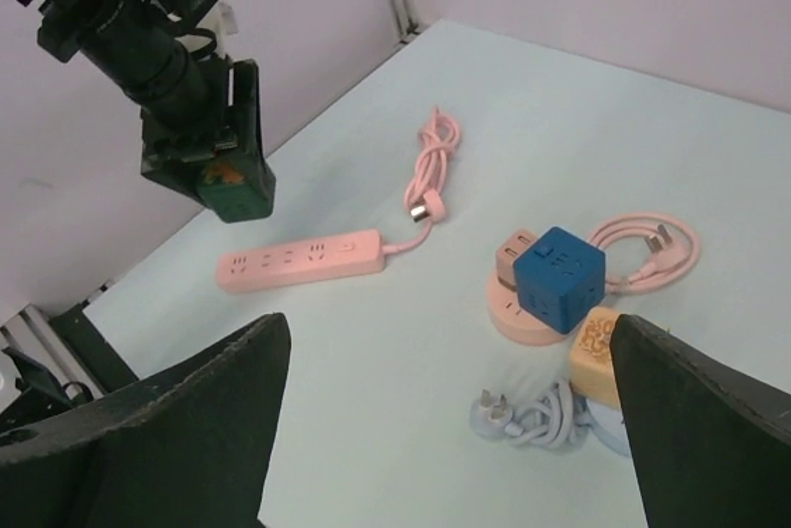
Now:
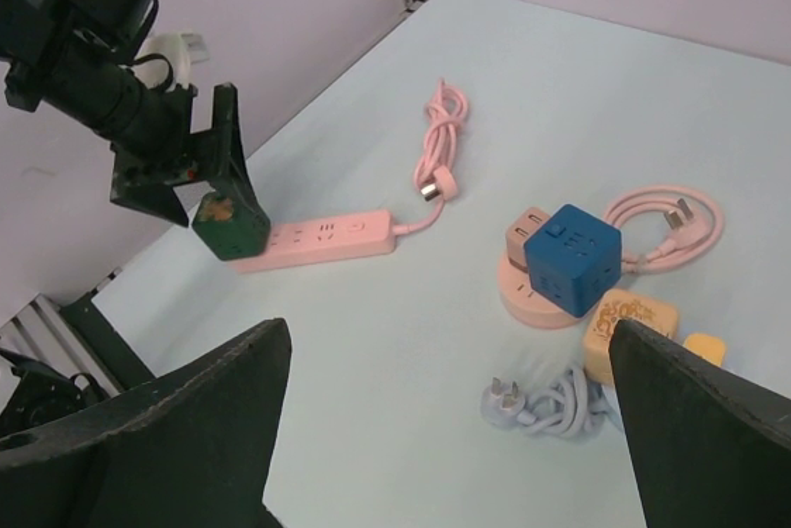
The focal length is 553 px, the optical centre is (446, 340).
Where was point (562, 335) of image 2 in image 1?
[548, 351]
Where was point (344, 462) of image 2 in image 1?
[334, 472]
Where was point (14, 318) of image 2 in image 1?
[2, 328]
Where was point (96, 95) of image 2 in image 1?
moved
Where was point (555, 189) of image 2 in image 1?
[540, 214]
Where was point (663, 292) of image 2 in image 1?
[644, 312]
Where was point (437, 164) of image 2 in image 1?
[427, 187]
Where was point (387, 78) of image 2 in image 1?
[381, 105]
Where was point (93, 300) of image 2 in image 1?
[84, 311]
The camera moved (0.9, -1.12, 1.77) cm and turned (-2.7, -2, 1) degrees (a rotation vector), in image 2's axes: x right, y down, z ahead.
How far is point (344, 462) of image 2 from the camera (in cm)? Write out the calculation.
In image 1: (334, 472)
Lens distortion: small
With the camera's turn undone = (334, 472) rotated by (2.7, 2, -1) degrees = (357, 446)
Parallax in y = 446 - 462 = -16 px
Pixels from centre = 446 - 340 = 106 px
Depth = (focal length * move down - pixels from centre * move ahead) / parallax = (553 * (-1.12) - 106 * 1.77) / (-16) = (-619.36 - 187.62) / (-16) = -806.98 / (-16) = 50.4 cm
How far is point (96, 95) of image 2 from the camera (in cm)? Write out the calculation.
In image 1: it moved, so can't triangulate
Depth by eye ≈ 43.0 cm
